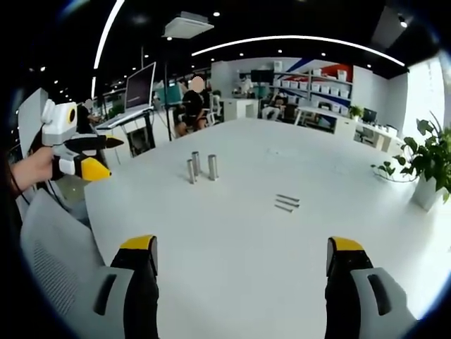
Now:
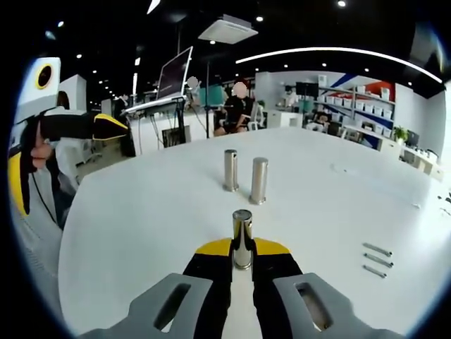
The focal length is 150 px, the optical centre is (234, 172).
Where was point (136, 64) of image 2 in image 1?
[95, 68]
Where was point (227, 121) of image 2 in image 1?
[186, 115]
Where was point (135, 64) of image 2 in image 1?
[94, 68]
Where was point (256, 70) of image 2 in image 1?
[212, 60]
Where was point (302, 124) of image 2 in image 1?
[258, 109]
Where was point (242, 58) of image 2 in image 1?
[197, 50]
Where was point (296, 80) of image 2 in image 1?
[251, 67]
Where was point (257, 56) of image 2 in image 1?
[213, 47]
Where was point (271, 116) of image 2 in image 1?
[227, 105]
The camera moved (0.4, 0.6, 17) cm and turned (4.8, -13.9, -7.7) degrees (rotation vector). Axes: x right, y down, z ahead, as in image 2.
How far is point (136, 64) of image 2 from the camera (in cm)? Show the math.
Match in image 1: (95, 68)
Lens distortion: too large to triangulate
Depth ≈ 269.4 cm
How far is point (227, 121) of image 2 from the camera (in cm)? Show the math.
Match in image 1: (186, 115)
Lens distortion: too large to triangulate
Depth ≈ 227.8 cm
